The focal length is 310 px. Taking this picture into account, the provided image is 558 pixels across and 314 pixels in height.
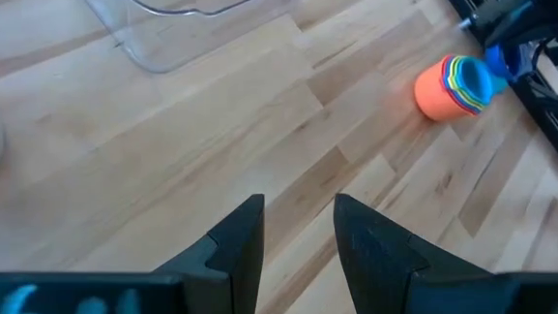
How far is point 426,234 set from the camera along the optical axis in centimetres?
39.7

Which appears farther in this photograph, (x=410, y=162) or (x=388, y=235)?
(x=410, y=162)

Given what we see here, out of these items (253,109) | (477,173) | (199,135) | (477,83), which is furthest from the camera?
(477,173)

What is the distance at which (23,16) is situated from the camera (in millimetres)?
267

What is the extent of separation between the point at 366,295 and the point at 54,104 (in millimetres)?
291

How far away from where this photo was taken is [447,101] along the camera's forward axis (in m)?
0.407

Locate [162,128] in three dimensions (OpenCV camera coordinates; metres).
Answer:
(-0.110, -0.027, 0.294)

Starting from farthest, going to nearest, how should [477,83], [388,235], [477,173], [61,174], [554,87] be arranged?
1. [554,87]
2. [477,173]
3. [477,83]
4. [61,174]
5. [388,235]

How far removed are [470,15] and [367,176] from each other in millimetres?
393

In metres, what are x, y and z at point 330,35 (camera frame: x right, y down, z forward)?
(0.068, -0.161, 0.414)

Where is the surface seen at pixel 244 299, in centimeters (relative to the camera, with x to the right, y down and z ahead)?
(-0.8, 3.2, 7.0)

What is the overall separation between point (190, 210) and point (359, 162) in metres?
0.207

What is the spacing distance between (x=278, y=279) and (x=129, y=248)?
138 mm

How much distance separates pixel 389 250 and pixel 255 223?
0.109 feet

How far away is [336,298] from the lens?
323 mm

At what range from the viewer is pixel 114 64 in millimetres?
289

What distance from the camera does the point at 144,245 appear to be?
26.3 centimetres

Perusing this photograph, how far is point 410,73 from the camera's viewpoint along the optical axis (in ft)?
1.517

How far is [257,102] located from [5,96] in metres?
0.220

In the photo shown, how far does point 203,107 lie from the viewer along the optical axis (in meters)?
0.316

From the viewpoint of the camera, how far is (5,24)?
0.853 ft

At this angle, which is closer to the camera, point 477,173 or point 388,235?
point 388,235

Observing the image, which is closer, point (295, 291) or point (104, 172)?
point (104, 172)
